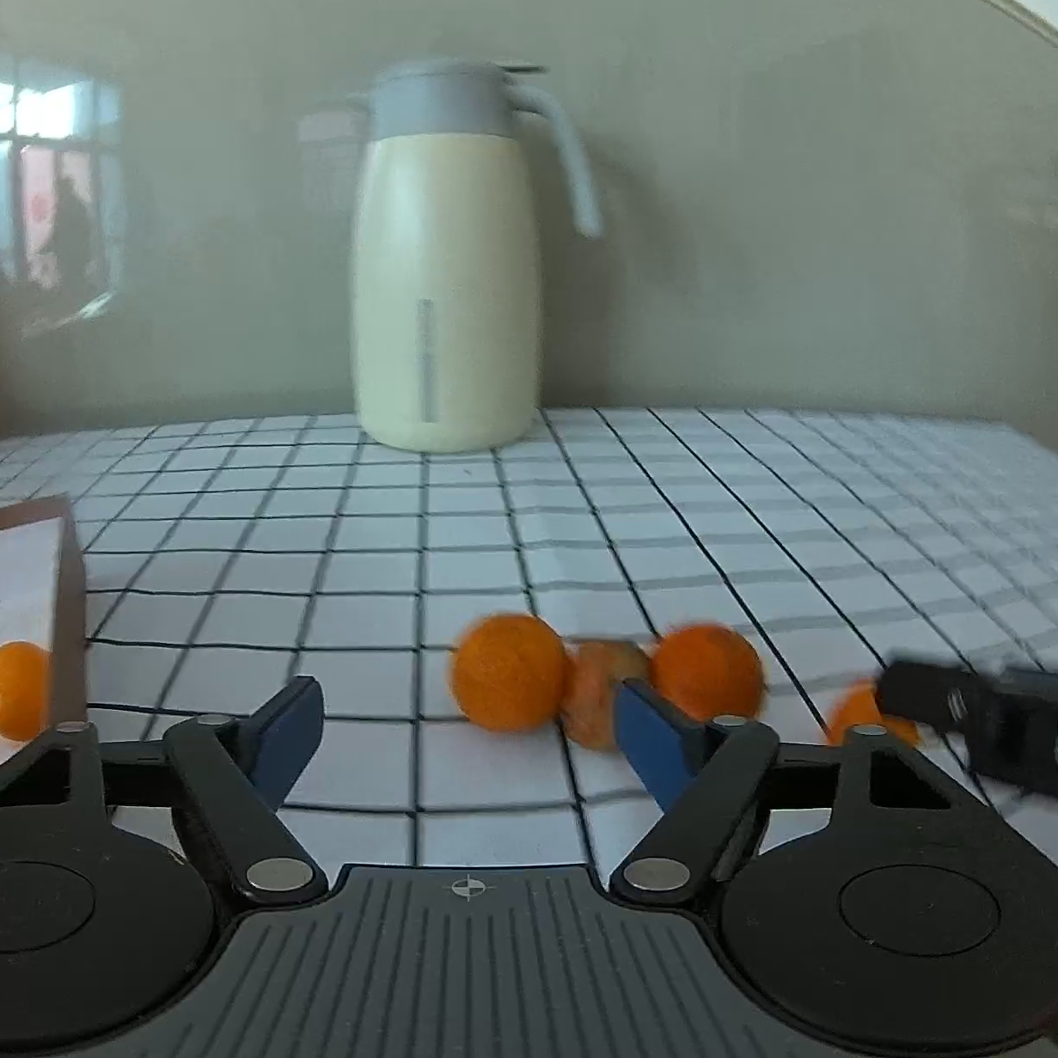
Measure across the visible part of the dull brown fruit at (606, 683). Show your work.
Actual size: about 3.4 cm
Opposite edges: (592, 748), (616, 640)
Apparent size = sqrt((616 - 592)^2 + (748 - 640)^2) = 111 px
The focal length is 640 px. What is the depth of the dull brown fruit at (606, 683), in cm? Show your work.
Distance from the camera = focal length * actual size / apparent size = 640 * 3.4 / 111 = 19.6 cm
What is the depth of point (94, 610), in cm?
26.0
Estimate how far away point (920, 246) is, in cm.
49.1
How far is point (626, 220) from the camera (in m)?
0.490
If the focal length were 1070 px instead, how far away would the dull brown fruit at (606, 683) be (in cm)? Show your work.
Distance from the camera = focal length * actual size / apparent size = 1070 * 3.4 / 111 = 32.8 cm
